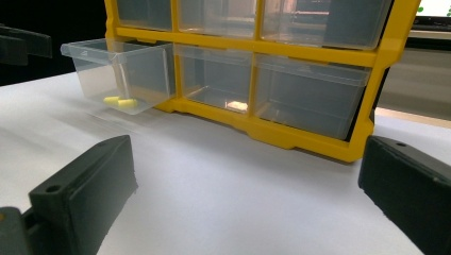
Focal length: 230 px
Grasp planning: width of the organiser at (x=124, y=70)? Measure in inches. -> 5.0 in
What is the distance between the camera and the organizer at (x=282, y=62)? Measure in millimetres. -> 244 mm
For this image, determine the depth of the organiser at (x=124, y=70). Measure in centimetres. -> 26.6 cm
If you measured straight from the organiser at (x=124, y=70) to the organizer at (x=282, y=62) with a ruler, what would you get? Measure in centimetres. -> 17.8 cm
